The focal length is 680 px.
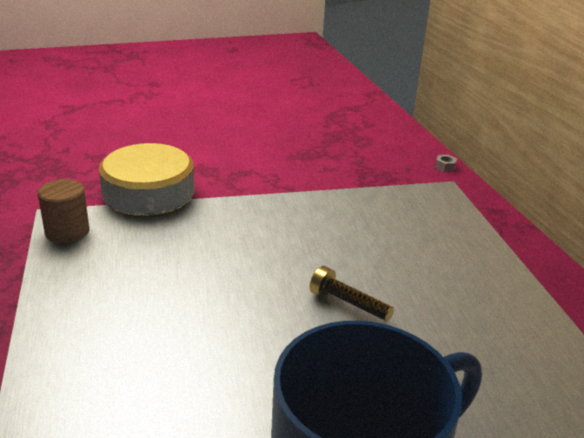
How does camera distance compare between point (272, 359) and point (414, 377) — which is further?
point (272, 359)

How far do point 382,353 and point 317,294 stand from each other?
13.3 cm

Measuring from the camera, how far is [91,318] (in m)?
0.48

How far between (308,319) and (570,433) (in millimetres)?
182

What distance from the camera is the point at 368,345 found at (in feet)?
1.24

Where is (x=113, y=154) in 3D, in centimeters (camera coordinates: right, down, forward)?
(-16.5, -6.0, 62.5)

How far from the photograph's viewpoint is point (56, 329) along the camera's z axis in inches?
18.53

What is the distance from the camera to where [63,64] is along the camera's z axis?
36.42 inches

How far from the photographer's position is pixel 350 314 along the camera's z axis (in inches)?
19.71

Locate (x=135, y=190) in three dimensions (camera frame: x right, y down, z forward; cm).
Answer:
(-13.5, -2.4, 58.2)

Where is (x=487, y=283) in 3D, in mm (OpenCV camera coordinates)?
(153, 51, 540)

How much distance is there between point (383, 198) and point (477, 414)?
0.27 m

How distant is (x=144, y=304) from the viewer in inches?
19.62

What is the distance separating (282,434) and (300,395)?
0.06 m

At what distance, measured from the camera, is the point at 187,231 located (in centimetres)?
58.4

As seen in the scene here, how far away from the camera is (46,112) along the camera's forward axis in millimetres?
787

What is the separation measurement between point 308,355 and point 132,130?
18.13 inches

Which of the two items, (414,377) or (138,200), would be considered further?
(138,200)

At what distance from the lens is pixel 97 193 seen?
25.00 inches

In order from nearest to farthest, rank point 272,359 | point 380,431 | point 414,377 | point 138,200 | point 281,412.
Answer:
point 281,412, point 414,377, point 380,431, point 272,359, point 138,200

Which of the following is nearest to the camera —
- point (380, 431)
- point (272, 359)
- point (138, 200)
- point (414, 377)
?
point (414, 377)
